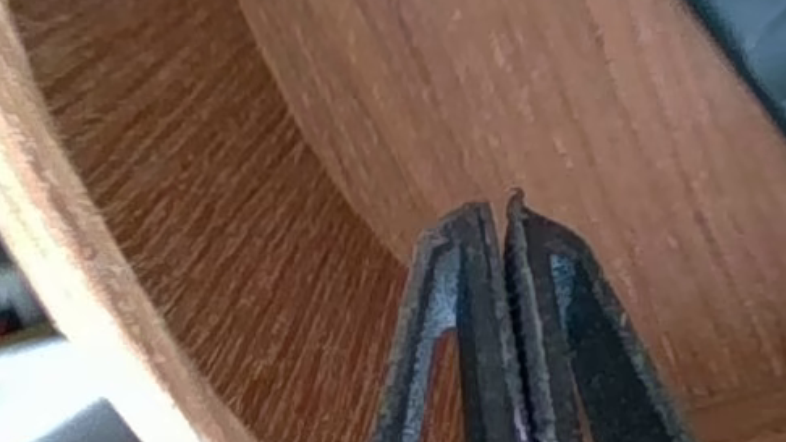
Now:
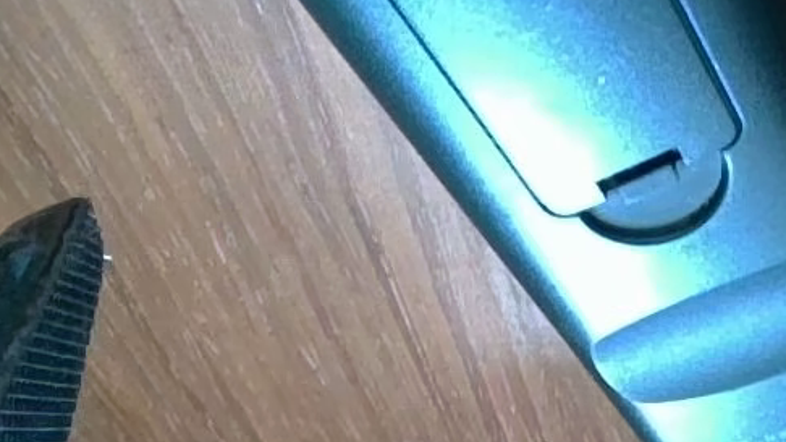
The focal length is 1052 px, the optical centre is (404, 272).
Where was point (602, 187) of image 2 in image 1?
out of view
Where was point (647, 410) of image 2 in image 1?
out of view
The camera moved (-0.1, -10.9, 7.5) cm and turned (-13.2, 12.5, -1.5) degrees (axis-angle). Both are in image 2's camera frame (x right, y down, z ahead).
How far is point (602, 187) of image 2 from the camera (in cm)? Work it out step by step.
In image 1: out of view, so can't triangulate
Estimated depth ≈ 12.6 cm
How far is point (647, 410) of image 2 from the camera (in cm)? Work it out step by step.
In image 1: out of view, so can't triangulate
Estimated depth ≈ 15.5 cm
